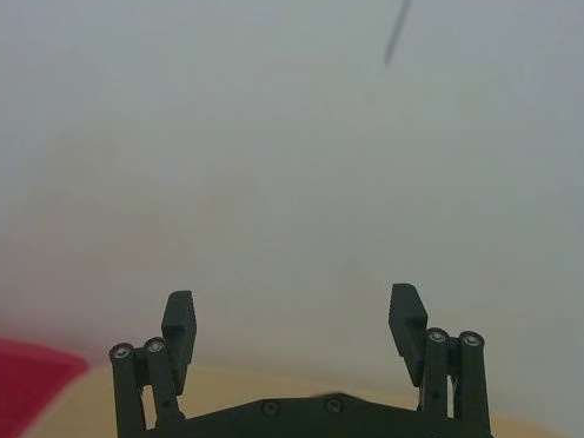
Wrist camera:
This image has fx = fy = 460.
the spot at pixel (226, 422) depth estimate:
11.2 centimeters
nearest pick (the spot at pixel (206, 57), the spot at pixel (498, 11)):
The spot at pixel (498, 11)
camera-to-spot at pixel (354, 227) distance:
29.8 centimeters
